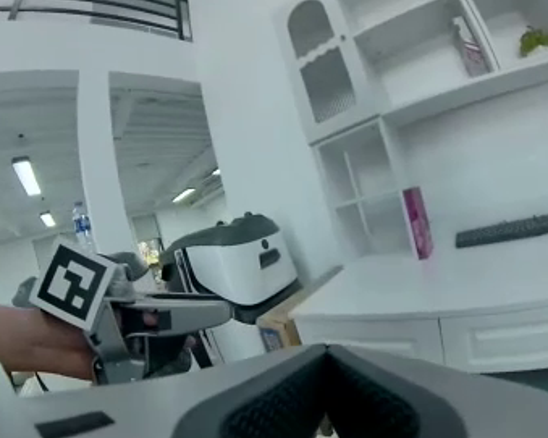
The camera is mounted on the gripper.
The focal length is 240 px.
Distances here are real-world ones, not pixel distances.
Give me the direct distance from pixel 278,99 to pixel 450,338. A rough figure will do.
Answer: About 153 cm.
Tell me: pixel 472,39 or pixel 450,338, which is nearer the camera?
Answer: Pixel 450,338 sits closer.
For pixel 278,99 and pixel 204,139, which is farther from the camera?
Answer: I'd go with pixel 204,139.
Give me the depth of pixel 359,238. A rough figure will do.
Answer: 107 cm from the camera.
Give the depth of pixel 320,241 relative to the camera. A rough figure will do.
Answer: Around 146 cm.
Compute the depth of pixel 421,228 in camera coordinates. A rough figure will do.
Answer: 74 cm or so.
